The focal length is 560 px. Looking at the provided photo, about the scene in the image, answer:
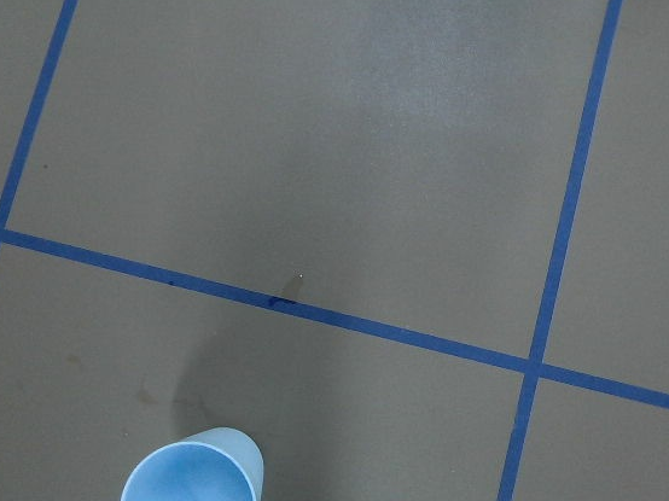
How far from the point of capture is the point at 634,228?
39.2 centimetres

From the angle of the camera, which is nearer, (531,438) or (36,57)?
(531,438)

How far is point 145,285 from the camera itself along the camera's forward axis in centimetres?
40.5

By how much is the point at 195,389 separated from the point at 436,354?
17.3 cm

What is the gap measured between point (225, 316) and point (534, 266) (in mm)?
224

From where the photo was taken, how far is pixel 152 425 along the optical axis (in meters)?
0.397

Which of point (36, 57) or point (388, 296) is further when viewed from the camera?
point (36, 57)

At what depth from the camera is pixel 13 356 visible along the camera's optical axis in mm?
406

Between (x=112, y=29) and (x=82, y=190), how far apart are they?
12.3cm

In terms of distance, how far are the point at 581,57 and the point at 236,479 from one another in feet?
1.283

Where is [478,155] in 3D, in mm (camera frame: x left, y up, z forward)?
(-105, 69, 401)

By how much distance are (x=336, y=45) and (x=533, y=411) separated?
29.9 cm

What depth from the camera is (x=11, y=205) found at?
41.5 centimetres

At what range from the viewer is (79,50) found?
1.383ft

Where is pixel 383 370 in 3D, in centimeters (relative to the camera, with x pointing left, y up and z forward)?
(-3.5, -8.4, 39.3)

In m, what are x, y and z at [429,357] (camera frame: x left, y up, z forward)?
(-0.067, -0.076, 0.392)

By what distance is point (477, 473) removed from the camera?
38.4cm

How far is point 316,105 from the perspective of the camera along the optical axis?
1.344 feet

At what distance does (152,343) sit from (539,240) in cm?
28.6

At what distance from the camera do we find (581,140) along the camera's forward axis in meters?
0.399

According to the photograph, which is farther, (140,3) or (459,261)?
(140,3)
